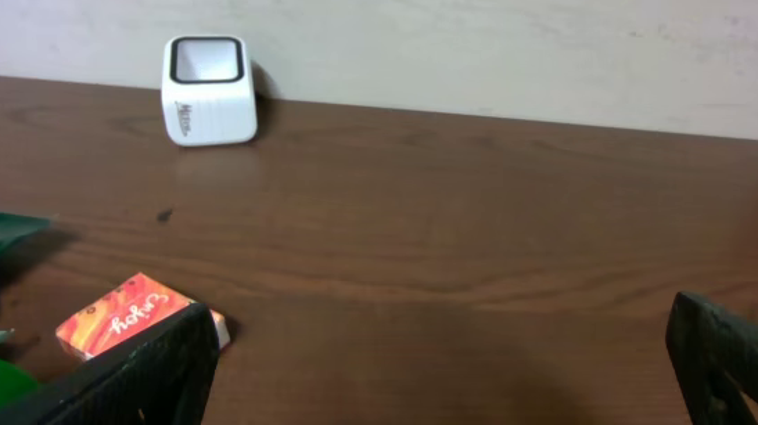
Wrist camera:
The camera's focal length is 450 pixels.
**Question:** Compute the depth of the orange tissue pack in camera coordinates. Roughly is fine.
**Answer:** 26 cm.

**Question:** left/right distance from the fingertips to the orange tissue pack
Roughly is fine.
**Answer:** 17 cm to the left.

